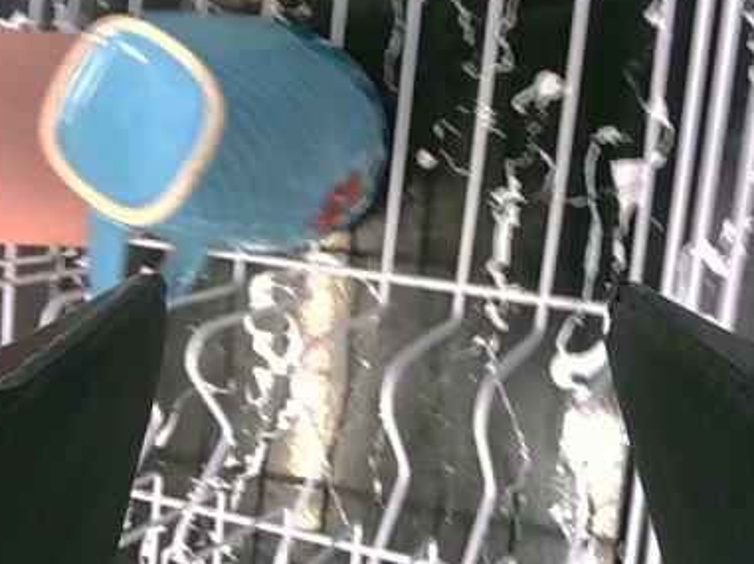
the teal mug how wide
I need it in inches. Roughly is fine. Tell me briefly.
3 in or so.
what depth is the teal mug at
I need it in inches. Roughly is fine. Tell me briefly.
Looks like 8 in.
